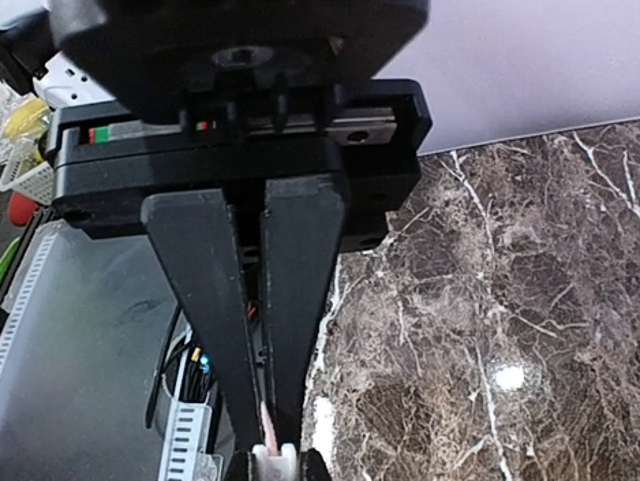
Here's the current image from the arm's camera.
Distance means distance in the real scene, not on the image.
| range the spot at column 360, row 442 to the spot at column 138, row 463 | 233 mm |
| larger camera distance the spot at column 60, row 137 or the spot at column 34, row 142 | the spot at column 34, row 142 |
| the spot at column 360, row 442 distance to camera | 384 mm |
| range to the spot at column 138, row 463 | 422 mm |
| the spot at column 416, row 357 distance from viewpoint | 418 mm |
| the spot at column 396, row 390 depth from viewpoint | 405 mm |
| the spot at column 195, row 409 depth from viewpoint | 446 mm |
